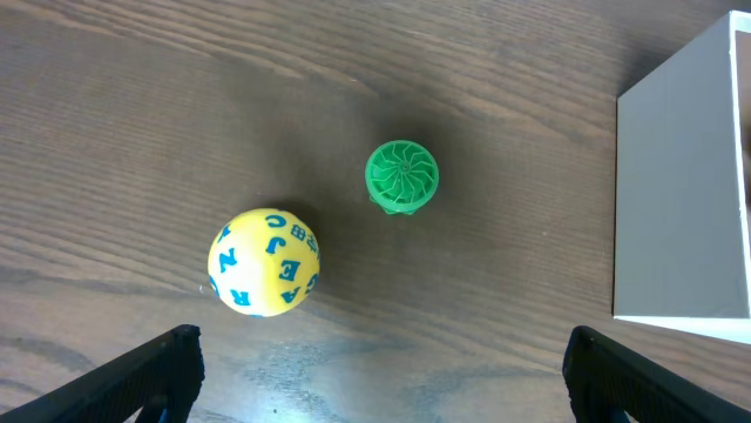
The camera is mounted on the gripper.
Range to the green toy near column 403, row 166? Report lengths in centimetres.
26.5
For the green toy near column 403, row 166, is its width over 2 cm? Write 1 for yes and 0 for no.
1
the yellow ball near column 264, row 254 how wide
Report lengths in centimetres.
6.2
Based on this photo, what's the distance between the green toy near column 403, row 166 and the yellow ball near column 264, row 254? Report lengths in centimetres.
11.2
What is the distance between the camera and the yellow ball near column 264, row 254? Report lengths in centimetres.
20.8
